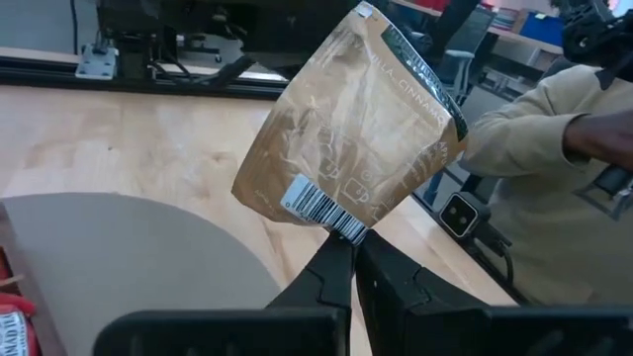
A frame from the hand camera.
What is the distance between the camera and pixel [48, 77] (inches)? The depth is 19.4 in.
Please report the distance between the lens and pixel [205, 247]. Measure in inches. Estimated at 12.1 in.
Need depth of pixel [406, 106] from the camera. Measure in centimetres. I'd estimate 9.7 cm.
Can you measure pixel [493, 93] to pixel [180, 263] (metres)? About 3.779 m apart.
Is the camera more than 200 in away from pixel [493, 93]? nope
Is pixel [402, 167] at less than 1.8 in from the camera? nope
